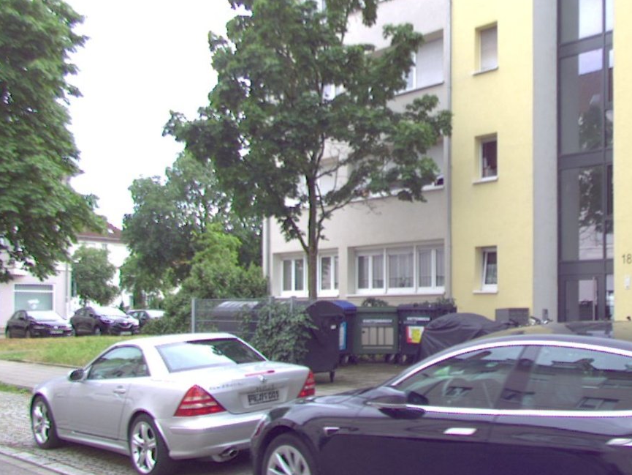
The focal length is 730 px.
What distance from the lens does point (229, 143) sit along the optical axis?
16401mm

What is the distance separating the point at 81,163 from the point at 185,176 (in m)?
25.3

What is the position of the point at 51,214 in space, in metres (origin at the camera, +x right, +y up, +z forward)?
(-9.25, 0.72, 27.67)

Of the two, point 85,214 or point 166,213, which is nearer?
point 85,214

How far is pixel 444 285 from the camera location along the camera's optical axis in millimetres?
19186

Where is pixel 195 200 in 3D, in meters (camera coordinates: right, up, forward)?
(-9.17, 2.71, 59.06)

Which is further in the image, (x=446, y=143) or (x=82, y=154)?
(x=82, y=154)

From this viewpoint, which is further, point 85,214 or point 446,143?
point 85,214

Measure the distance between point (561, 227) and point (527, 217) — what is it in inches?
51.8

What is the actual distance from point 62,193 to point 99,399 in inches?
899

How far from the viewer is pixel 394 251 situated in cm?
2079

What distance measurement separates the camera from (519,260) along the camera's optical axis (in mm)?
17203

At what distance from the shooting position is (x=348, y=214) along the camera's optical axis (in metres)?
21.9

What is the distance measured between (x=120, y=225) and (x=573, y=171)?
4672cm

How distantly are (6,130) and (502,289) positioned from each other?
19532 mm

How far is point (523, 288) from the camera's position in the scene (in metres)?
17.0

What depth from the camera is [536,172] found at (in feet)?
56.6

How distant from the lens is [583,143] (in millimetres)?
18910

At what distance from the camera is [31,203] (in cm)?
2969

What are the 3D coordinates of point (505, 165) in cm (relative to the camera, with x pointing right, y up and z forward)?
(470, 175, 1769)

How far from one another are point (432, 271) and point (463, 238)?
1.58 m

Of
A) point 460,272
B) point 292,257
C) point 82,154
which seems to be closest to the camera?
point 460,272

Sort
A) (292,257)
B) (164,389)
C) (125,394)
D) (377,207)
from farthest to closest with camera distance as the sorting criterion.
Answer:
(292,257)
(377,207)
(125,394)
(164,389)
